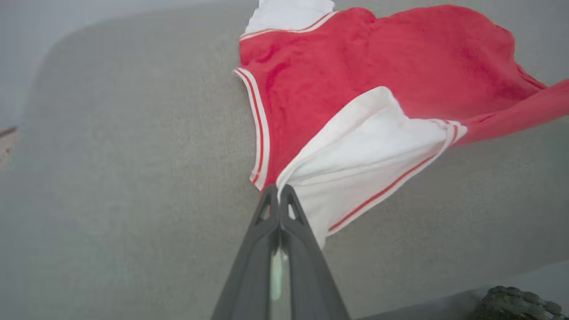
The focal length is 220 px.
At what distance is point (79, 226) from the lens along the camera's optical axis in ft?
0.76

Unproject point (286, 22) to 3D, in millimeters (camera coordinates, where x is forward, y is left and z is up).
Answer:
(319, -5, 193)

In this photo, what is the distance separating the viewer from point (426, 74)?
0.29m

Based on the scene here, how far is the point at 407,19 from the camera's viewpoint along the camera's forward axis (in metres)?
0.32

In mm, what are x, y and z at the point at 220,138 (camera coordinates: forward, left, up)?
(261, 75, 19)

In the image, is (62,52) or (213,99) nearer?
(213,99)

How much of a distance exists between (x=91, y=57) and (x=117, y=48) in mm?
46

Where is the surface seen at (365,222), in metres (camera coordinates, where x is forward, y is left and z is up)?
(0.235, -0.089, -0.075)

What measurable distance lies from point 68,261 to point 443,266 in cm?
40.2

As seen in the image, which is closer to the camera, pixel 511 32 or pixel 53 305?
pixel 53 305

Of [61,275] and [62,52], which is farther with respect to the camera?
[62,52]

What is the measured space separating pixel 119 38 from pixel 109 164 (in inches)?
9.67

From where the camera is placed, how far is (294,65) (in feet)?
0.96

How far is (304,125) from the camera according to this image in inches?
10.20

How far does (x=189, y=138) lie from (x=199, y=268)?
145 mm

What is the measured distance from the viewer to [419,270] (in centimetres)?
22.4

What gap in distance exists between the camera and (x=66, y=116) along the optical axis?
29.0cm

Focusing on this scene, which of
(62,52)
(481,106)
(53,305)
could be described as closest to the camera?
(53,305)

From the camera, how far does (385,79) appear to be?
281mm

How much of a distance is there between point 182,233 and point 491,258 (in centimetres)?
33.6

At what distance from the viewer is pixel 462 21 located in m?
0.31

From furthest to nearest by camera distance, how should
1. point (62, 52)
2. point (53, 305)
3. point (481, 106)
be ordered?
point (62, 52), point (481, 106), point (53, 305)

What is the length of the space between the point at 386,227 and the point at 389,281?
0.05 m
